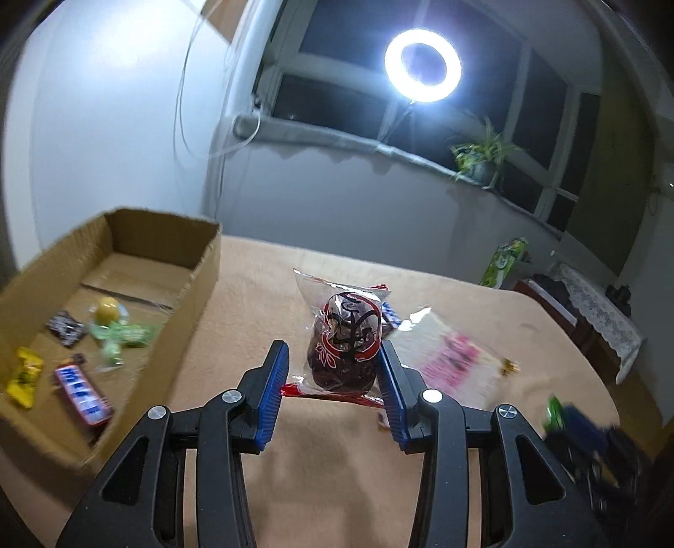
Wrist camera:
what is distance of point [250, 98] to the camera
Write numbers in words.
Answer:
sixty-four centimetres
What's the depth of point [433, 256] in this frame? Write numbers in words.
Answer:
eighty-five centimetres
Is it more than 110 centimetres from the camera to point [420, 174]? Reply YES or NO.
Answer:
NO
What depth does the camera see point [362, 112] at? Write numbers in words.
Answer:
one hundred seventeen centimetres
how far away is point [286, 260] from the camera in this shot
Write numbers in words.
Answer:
thirty-four centimetres
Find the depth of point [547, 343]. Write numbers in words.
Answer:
thirty-four centimetres
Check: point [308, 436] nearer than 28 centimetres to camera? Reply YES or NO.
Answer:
YES
